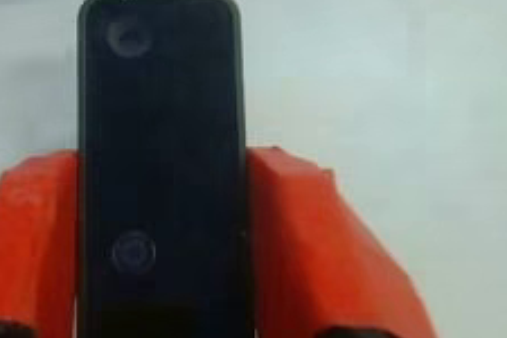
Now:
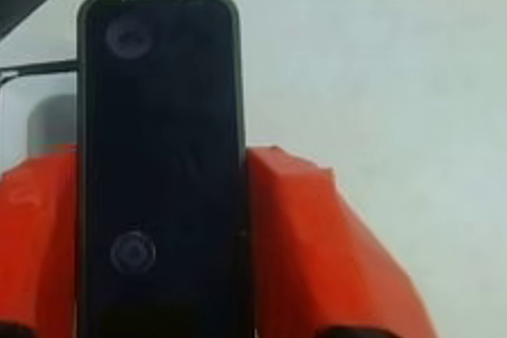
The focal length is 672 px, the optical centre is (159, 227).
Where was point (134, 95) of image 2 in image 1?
moved
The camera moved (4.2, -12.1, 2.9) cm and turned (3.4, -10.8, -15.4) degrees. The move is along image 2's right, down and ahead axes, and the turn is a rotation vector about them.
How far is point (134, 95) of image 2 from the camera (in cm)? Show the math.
Same point in image 1: it moved, so can't triangulate
Estimated depth ~ 11.6 cm
